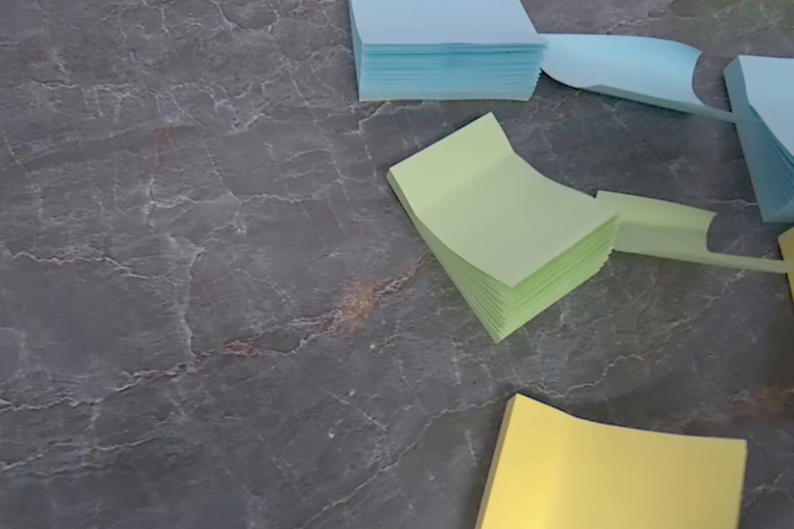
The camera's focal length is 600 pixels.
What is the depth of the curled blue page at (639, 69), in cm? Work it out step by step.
True size ≈ 3.0 cm
Edge pixels: (633, 100), (647, 37)
Apparent size = sqrt((647 - 633)^2 + (100 - 37)^2) = 65 px
Depth = focal length * true size / apparent size = 600 * 3.0 / 65 = 27.7 cm
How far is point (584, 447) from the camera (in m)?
0.207
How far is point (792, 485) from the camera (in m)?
0.226
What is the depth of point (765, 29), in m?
0.300
